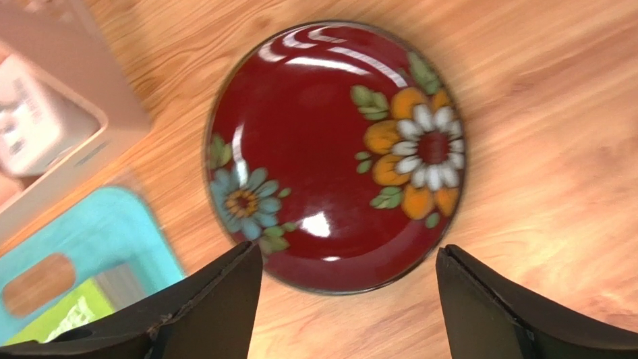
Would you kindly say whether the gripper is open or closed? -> The gripper is open, with a wide gap between its two dark fingers.
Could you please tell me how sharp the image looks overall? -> Slightly soft and blurry
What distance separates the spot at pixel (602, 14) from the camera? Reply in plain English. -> That's 22.0 cm.
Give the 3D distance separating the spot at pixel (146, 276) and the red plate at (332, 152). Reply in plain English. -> It comes to 16.9 cm.
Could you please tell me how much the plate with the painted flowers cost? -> I'm sorry, but I can't tell the plate's price from a photo.
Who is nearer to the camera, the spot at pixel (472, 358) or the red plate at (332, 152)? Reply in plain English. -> The spot at pixel (472, 358) is nearer the lens.
